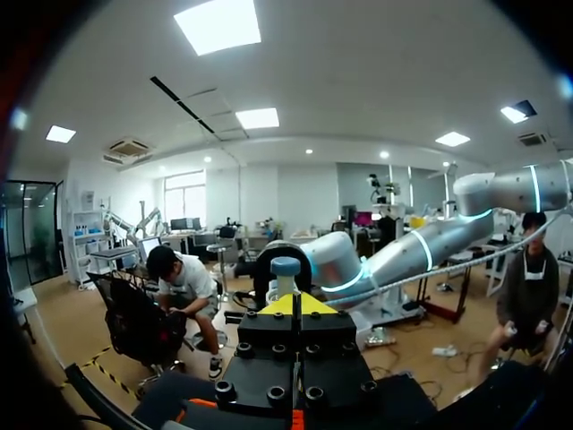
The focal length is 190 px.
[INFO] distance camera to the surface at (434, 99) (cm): 157
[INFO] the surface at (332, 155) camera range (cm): 430
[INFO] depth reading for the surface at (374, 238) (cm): 422
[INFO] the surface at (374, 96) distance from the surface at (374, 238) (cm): 319
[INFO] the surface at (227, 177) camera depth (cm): 477
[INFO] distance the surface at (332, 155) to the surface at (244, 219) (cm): 273
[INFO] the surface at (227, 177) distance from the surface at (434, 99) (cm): 485
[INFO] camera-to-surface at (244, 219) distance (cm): 483
